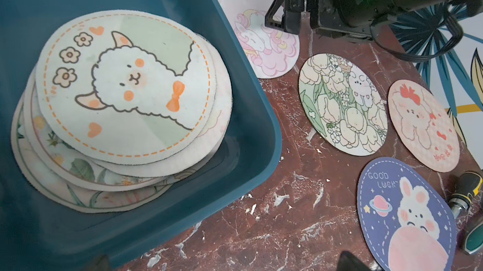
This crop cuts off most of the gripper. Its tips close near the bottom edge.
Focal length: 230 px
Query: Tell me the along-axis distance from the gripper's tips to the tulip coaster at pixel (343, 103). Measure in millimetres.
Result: around 300 millimetres
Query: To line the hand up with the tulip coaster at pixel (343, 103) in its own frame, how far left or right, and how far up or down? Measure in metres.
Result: right 0.202 metres; down 0.047 metres
